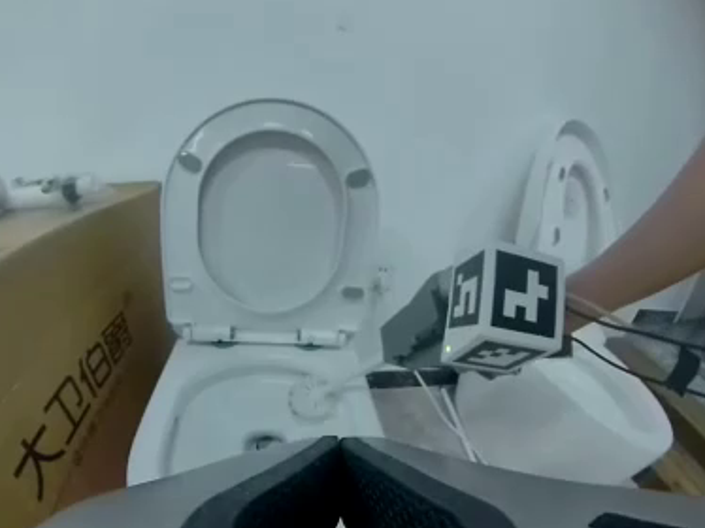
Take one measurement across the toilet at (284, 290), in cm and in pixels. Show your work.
Physical span ≈ 37.7 cm
Edge pixels: (165, 292), (374, 289)
Span in the image = √((374 − 165)² + (292 − 289)²) = 209 px
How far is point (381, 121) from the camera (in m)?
0.63
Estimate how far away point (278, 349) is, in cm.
54.9
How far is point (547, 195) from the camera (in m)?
0.61
